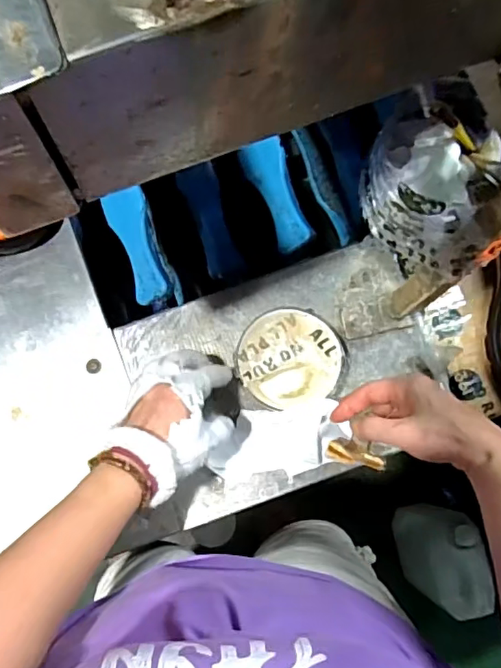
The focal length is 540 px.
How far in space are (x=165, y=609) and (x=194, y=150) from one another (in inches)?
11.68

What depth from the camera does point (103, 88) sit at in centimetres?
20.6

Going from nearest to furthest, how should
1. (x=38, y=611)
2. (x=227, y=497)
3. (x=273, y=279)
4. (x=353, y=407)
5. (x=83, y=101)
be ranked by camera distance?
(x=83, y=101), (x=38, y=611), (x=353, y=407), (x=227, y=497), (x=273, y=279)

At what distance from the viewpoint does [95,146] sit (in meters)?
0.24

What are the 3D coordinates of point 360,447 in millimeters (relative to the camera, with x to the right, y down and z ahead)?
(97, 101, 476)

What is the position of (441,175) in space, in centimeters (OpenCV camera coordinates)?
(13.2, -11.0, 39.3)

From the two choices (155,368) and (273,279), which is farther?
(273,279)

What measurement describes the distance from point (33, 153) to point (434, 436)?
341 millimetres

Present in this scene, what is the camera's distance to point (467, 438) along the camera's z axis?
40.6 centimetres

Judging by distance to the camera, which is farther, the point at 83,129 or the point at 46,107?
the point at 83,129

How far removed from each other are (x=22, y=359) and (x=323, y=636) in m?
0.46

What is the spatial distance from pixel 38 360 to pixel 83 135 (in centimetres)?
41.9

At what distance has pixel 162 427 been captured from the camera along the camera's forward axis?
44.1 centimetres

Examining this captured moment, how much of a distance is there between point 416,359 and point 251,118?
1.344 feet

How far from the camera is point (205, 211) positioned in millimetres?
708

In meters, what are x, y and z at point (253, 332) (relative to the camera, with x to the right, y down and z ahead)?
(0.002, 0.000, 0.553)

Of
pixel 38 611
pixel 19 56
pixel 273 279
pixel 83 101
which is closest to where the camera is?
pixel 19 56

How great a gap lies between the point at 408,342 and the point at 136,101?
18.26 inches

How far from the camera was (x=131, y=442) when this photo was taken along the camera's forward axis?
16.90 inches

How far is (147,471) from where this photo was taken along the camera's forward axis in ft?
1.36

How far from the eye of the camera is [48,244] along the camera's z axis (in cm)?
62.4

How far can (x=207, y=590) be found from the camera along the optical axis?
14.90 inches

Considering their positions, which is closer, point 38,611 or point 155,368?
point 38,611
